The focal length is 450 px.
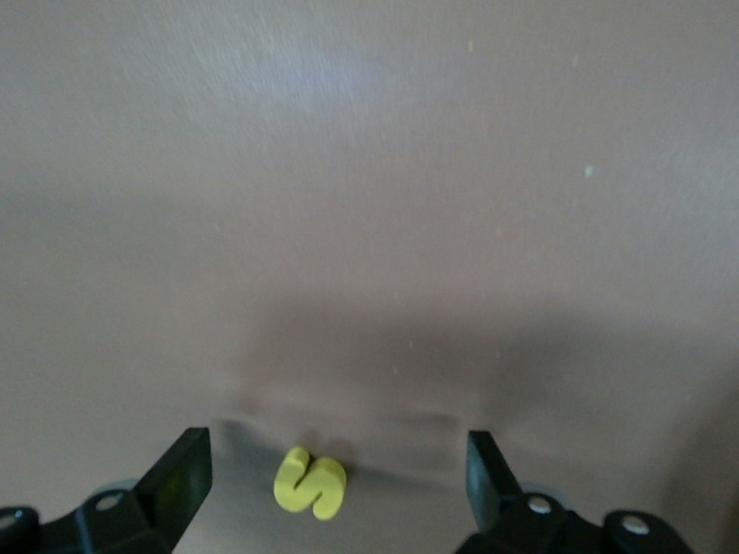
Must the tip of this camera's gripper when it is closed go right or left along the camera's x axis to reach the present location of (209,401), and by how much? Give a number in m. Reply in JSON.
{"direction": "left", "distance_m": 0.047}

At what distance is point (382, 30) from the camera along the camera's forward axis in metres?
0.14

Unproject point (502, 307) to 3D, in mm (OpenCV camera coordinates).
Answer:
(43, 10, 148)

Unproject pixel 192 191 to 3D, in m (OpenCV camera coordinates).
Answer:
(-0.060, -0.029, 0.148)

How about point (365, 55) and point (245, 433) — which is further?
point (245, 433)

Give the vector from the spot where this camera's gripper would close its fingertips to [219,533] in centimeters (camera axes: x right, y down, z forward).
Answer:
(-4.7, 3.7, 0.4)

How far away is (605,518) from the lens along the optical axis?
0.10 meters

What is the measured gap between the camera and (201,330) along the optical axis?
0.15 metres

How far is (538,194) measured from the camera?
142 millimetres

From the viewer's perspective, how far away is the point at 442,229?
14.5cm

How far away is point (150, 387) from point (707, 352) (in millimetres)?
191

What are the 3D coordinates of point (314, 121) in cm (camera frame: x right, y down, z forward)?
(-1.8, -5.0, 14.3)

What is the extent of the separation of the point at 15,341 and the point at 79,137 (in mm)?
77

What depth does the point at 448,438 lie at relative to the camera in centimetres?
15.6

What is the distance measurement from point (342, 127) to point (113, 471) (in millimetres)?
151

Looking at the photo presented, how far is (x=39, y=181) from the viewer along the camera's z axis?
0.15m

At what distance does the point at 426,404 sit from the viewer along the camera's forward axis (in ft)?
0.51

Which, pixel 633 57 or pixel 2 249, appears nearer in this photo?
pixel 633 57

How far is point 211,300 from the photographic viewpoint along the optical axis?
6.04 inches

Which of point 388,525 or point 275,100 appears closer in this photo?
point 275,100

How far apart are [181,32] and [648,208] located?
15.8cm

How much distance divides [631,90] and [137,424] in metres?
0.20

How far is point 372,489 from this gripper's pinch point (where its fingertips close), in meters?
0.02

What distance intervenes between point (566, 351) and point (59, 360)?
17.9 cm

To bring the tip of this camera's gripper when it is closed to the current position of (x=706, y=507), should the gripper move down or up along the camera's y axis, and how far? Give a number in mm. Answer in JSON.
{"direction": "down", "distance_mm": 19}
